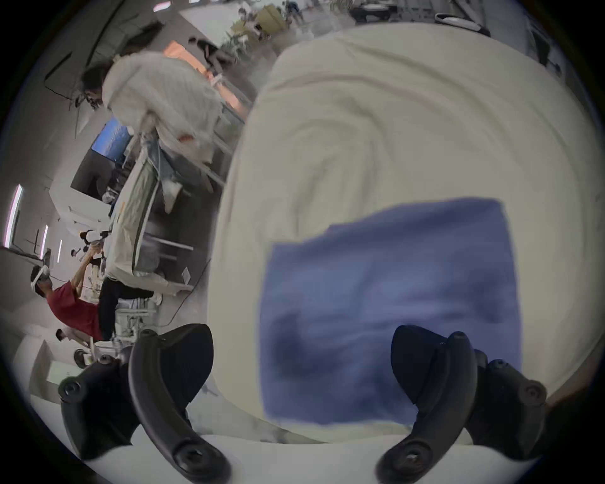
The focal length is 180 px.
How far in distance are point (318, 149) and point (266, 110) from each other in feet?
0.811

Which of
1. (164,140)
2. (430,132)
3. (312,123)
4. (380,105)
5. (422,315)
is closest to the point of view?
(422,315)

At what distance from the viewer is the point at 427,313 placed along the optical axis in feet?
0.379

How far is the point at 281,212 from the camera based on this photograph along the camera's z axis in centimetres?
22.8

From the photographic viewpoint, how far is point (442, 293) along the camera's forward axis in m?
0.113

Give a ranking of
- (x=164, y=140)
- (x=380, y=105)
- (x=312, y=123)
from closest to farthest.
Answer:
(x=380, y=105) → (x=312, y=123) → (x=164, y=140)

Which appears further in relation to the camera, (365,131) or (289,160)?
(289,160)

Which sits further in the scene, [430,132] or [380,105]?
[380,105]

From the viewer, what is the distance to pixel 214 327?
0.231 meters

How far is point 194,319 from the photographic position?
1.057 m

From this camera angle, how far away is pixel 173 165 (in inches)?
29.93

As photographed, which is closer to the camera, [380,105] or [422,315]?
[422,315]

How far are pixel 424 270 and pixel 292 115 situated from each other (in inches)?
13.22

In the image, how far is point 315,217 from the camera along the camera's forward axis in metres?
0.200

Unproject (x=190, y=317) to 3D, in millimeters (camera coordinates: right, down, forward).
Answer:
(-823, 551, 1075)

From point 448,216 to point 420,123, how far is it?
0.458 feet

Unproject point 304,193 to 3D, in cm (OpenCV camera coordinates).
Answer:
(0.2, -6.1, 21.9)

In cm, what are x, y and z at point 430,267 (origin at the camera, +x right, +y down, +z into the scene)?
(10.6, 2.1, 12.3)

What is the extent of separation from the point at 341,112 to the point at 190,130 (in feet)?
2.215

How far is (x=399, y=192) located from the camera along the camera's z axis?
163mm

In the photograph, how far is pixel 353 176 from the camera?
0.633 ft

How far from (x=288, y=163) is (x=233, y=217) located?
0.399ft
